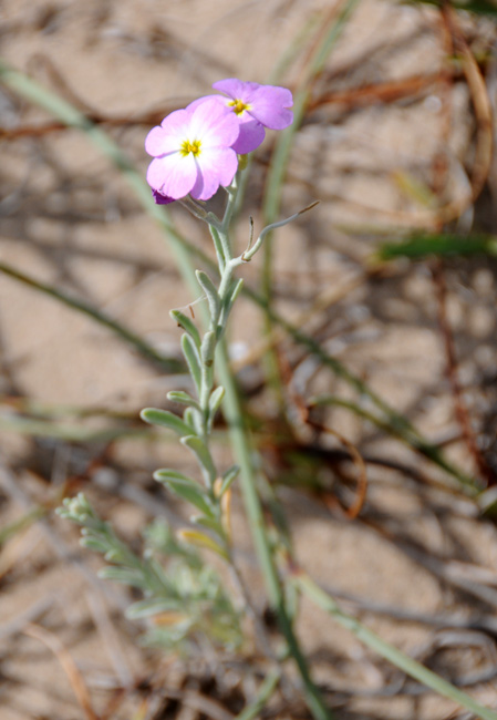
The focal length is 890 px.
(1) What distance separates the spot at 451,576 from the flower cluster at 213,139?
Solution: 0.178 m
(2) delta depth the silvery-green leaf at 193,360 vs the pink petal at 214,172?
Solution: 0.028 m
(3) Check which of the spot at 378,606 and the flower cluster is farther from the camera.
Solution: The spot at 378,606
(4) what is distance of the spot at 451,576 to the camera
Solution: 0.284 m
